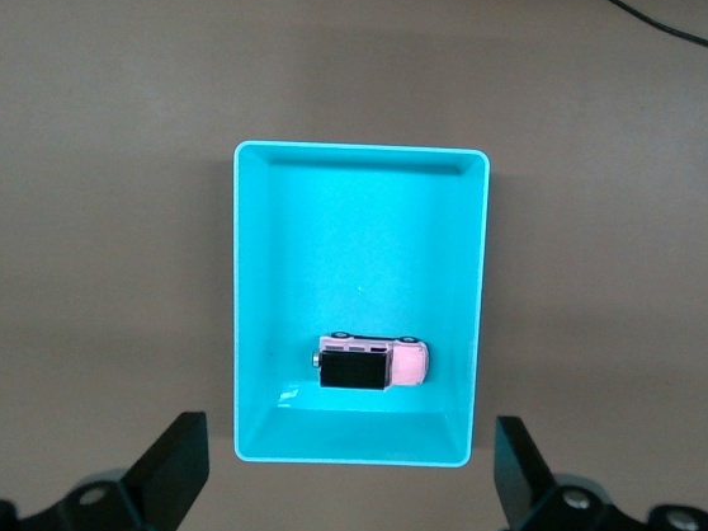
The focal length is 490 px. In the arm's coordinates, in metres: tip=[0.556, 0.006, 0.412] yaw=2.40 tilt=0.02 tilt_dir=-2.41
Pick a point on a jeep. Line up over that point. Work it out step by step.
Jeep: at (371, 363)
Where the gripper would land: (374, 265)
Error right in the picture ≈ -0.004 m
Error up in the picture ≈ -0.102 m
Picture right, in the arm's axes = (cos(yaw), sin(yaw)) = (cos(2.40), sin(2.40)) = (-0.737, 0.675)
Picture up, in the arm's axes = (-sin(yaw), cos(yaw)) = (-0.675, -0.737)
Move = error right × picture right + error up × picture up = -0.004 × (-0.737, 0.675) + (-0.102) × (-0.675, -0.737) = (0.072, 0.072) m
New position = tip + move = (0.556, 0.006) + (0.072, 0.072) = (0.628, 0.078) m
Length of the move = √(0.072² + 0.072²) = 0.102 m
Lined up before the move (within 0.02 m)? 0.102 ≥ 0.02, so no
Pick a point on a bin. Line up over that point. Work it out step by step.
Bin: at (358, 151)
Where the gripper would land: (374, 265)
Error right in the picture ≈ -0.013 m
Error up in the picture ≈ 0.124 m
Picture right, in the arm's axes = (cos(yaw), sin(yaw)) = (cos(2.40), sin(2.40)) = (-0.737, 0.675)
Picture up, in the arm's axes = (-sin(yaw), cos(yaw)) = (-0.675, -0.737)
Move = error right × picture right + error up × picture up = -0.013 × (-0.737, 0.675) + 0.124 × (-0.675, -0.737) = (-0.074, -0.100) m
New position = tip + move = (0.556, 0.006) + (-0.074, -0.100) = (0.482, -0.094) m
Length of the move = √((-0.074)² + (-0.100)²) = 0.124 m
Lined up before the move (within 0.02 m)? 0.124 ≥ 0.02, so no
